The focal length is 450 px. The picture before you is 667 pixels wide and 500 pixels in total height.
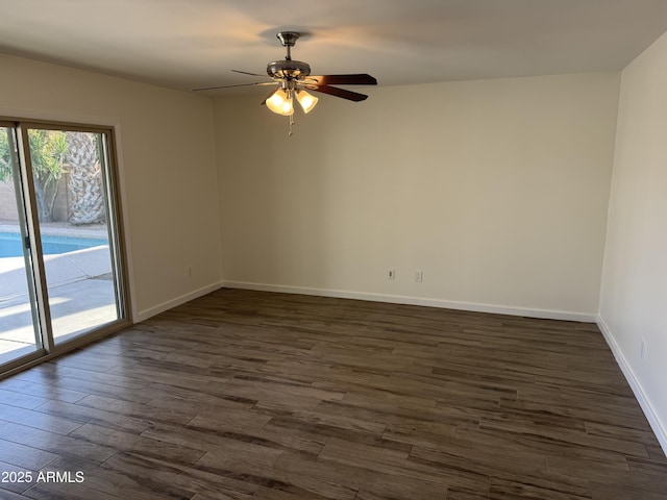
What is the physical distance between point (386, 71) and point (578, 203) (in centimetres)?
225

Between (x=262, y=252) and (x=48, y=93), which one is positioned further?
(x=262, y=252)

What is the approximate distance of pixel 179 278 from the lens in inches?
205

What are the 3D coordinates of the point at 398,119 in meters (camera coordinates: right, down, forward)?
(0.70, -1.41, 4.81)

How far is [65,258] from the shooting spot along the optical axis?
12.9ft

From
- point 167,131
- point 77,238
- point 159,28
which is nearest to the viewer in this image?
point 159,28

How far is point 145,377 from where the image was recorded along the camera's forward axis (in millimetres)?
3412

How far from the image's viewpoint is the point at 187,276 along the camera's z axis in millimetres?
5328

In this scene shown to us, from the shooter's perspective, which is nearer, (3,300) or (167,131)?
(3,300)

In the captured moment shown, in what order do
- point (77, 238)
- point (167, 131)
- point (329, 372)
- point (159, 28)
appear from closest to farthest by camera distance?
point (159, 28), point (329, 372), point (77, 238), point (167, 131)

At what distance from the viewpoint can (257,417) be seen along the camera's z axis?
2852 mm

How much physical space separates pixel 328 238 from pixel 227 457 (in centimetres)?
322

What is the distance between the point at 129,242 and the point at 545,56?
13.4ft

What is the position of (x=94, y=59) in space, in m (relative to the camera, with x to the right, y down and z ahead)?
(-1.87, -1.49, 3.50)

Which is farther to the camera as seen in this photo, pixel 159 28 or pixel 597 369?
pixel 597 369

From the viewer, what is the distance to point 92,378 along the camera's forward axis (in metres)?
3.40

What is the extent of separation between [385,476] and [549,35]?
286cm

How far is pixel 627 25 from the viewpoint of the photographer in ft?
8.81

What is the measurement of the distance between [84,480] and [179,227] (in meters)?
3.24

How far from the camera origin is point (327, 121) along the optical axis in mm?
5098

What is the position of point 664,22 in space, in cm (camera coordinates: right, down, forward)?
(194, -133, 262)

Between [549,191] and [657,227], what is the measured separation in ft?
5.34

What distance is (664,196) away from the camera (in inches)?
108
